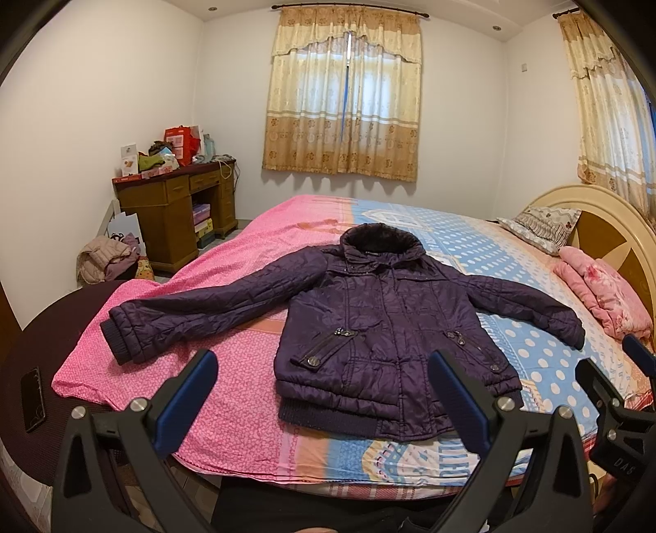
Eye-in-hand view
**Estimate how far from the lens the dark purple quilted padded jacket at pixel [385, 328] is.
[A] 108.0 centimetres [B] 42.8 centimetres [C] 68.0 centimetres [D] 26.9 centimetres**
[B] 42.8 centimetres

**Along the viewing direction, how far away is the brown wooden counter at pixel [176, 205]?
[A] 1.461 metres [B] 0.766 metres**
[A] 1.461 metres

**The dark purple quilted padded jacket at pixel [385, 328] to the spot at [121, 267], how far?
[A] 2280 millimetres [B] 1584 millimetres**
[B] 1584 millimetres

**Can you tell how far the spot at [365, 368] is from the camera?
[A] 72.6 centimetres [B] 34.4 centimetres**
[B] 34.4 centimetres

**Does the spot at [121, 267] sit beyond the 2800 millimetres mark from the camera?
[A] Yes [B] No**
[B] No

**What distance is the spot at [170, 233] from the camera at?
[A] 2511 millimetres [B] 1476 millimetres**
[B] 1476 millimetres

